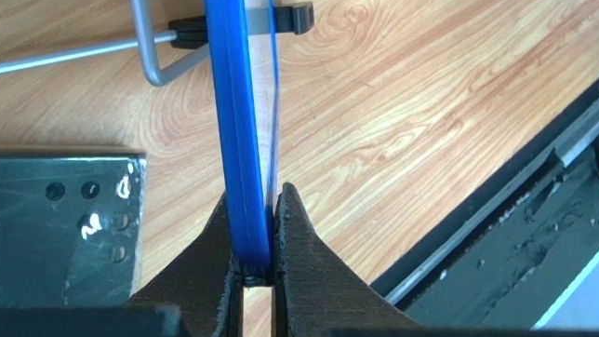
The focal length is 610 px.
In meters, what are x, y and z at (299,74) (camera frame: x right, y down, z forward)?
(-0.001, -0.052, 0.331)

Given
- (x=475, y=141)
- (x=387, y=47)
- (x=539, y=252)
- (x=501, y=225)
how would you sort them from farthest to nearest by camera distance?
(x=539, y=252) > (x=501, y=225) > (x=475, y=141) > (x=387, y=47)

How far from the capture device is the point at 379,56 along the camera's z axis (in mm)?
365

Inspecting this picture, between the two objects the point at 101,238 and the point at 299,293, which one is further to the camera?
the point at 101,238

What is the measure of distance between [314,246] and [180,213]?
0.684ft

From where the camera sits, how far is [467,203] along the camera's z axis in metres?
0.454

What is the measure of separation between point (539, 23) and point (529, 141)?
9.2cm

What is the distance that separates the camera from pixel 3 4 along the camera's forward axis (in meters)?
0.232

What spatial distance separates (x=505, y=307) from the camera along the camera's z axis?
50.0 cm

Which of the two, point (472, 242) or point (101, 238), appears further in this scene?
point (472, 242)

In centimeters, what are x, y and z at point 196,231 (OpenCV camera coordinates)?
(-5.3, 3.2, 31.2)

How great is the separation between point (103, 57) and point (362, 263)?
21.3cm

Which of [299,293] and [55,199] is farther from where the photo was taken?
[55,199]

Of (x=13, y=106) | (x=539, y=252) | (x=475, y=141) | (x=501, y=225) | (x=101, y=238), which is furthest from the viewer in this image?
(x=539, y=252)

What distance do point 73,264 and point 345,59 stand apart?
186 millimetres

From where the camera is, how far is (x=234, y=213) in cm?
10.1

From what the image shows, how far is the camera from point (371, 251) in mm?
398

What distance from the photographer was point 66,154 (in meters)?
0.253

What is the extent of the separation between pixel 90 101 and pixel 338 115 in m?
0.148

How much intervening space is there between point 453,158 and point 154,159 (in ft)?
0.742

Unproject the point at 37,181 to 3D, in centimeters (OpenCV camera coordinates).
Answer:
(-10.8, 0.5, 24.3)

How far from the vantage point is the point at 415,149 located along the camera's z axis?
404 mm

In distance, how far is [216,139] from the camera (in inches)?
12.08
